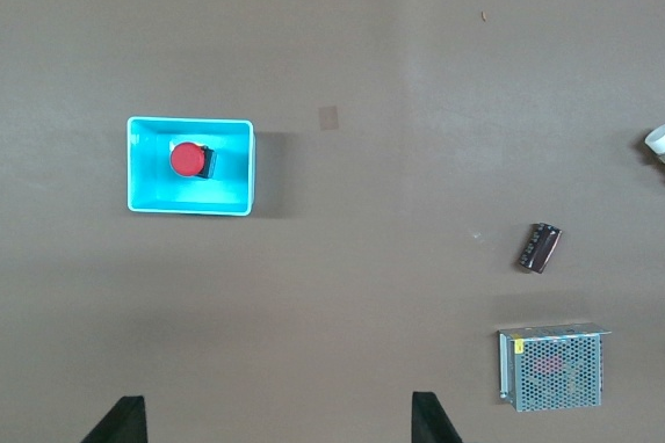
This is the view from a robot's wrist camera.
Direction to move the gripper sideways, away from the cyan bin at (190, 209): right.
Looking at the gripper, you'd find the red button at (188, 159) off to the left in this shot.
